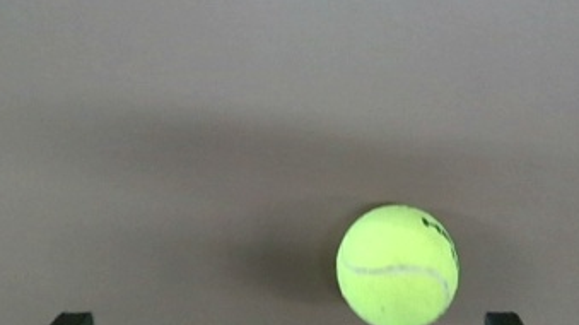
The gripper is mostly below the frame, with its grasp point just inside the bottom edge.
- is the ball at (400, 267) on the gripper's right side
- yes
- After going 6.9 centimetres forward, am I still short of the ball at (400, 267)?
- yes
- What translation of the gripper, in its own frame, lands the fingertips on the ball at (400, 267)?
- right: 4.5 centimetres, down: 5.3 centimetres, forward: 17.2 centimetres
